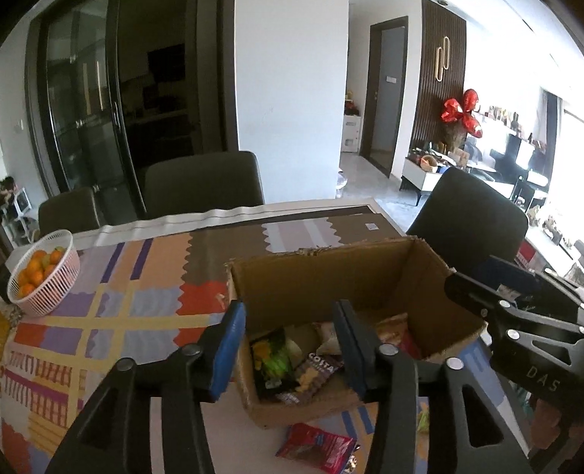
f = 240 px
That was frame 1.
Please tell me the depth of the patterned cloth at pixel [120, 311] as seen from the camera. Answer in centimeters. Around 32.4 centimeters.
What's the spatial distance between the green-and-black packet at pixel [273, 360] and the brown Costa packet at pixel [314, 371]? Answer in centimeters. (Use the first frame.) Around 5.5 centimeters.
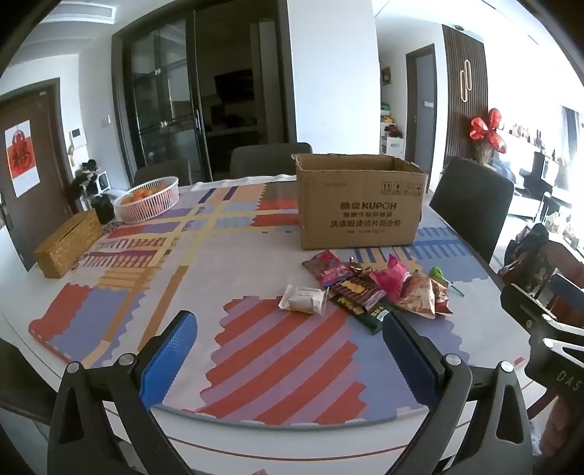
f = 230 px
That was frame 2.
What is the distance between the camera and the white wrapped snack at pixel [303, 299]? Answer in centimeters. Around 28.8 centimeters.
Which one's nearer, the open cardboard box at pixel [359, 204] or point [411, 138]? The open cardboard box at pixel [359, 204].
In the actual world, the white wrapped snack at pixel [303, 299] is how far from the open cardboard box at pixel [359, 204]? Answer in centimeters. Around 18.6 centimeters.
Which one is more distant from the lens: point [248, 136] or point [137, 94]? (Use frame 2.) Point [248, 136].
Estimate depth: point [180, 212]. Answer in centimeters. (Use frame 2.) Around 62.0 centimeters.
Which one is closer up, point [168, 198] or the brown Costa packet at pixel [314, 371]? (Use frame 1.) The brown Costa packet at pixel [314, 371].
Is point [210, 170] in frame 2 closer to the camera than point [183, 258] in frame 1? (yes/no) No.
